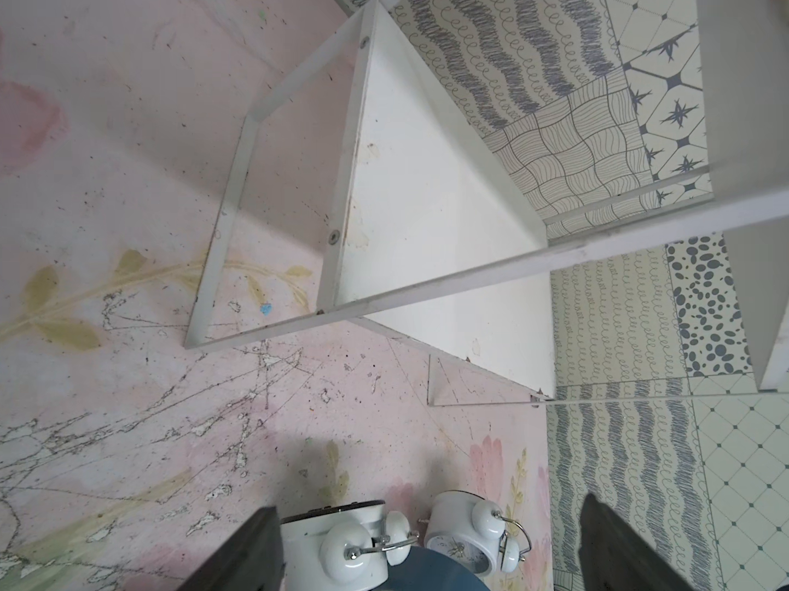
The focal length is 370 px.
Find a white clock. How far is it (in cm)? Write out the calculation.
Pixel: (466, 533)
Opposite edges: (431, 509), (523, 559)
Size in pixels = √((523 − 431)² + (559 − 509)²) = 105 px
True size ≈ 10.8 cm
Depth = focal length × true size ÷ size in pixels = 370 × 10.8 ÷ 105 = 38.1 cm
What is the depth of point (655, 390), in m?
0.750
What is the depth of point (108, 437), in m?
0.222
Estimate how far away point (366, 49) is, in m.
0.221
